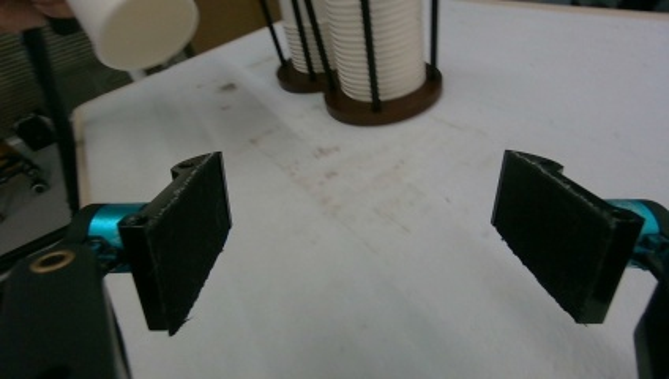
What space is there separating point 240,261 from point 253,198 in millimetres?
56

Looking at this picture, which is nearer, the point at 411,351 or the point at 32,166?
the point at 411,351

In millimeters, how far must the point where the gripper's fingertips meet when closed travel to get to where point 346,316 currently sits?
75

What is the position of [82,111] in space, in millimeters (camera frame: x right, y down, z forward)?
(-344, -107, 466)

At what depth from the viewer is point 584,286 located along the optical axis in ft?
0.235

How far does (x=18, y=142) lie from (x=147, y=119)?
8.136ft

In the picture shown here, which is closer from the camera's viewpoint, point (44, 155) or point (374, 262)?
point (374, 262)

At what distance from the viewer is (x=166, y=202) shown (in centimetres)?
7.4

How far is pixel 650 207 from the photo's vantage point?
7.4 cm

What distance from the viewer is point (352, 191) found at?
22.8 centimetres

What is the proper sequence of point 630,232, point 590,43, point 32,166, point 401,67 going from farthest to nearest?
point 32,166 > point 590,43 > point 401,67 > point 630,232

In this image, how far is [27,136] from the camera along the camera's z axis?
7.028 feet

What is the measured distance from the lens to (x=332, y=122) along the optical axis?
30.1 cm

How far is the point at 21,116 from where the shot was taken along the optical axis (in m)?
2.175

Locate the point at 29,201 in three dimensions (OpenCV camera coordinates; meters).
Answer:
(-1.470, 0.059, 1.641)

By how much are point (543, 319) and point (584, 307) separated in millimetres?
85

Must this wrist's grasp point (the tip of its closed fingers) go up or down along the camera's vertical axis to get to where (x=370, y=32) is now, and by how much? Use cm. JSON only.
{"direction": "up", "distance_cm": 11.6}

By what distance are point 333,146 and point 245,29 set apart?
2.033 metres

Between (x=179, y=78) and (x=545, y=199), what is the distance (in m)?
0.505

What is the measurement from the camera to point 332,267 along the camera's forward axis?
0.187 metres

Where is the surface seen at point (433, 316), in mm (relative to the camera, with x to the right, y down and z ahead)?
(45, 58, 155)

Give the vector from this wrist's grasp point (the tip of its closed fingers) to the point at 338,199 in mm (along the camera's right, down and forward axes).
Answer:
(-6, 0, 114)

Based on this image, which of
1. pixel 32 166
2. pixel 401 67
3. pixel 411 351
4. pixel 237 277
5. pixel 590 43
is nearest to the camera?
pixel 411 351

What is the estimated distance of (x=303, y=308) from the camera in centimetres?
17.2

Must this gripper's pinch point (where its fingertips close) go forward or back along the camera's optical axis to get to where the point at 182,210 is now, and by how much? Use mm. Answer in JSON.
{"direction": "back", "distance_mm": 35}

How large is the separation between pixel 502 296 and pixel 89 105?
0.559 metres
